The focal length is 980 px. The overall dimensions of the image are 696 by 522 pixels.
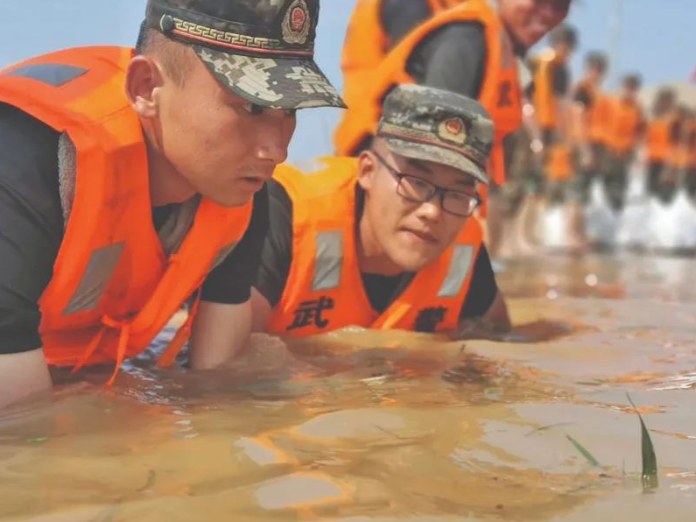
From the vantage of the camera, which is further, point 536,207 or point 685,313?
point 536,207

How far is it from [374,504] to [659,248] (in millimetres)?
10984

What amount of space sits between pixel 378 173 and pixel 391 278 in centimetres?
42

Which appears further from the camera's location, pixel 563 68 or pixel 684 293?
pixel 563 68

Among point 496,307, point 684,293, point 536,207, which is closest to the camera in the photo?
point 496,307

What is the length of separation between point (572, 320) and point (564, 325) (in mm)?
247

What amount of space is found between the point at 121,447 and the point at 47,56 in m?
1.01

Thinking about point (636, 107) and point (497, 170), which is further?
point (636, 107)

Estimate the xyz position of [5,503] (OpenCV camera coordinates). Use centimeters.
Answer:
(-51, 36, 143)

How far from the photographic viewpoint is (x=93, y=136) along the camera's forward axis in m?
2.06

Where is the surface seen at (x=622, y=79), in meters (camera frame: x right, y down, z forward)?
(3.75, -2.48, 13.39)

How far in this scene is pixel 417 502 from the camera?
1.47 m

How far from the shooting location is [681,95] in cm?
5134

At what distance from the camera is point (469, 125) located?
130 inches

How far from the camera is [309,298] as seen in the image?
3312 mm

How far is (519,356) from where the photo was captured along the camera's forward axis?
315 cm

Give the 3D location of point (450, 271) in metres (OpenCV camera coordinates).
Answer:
(0.38, 0.04, 3.65)

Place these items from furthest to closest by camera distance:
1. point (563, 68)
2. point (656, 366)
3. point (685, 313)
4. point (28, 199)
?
point (563, 68) > point (685, 313) > point (656, 366) > point (28, 199)

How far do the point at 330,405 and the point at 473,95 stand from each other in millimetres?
2122

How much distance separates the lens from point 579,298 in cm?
551

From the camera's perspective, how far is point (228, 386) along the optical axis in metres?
2.42

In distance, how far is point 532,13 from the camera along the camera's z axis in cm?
420

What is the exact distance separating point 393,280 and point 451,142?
60 cm
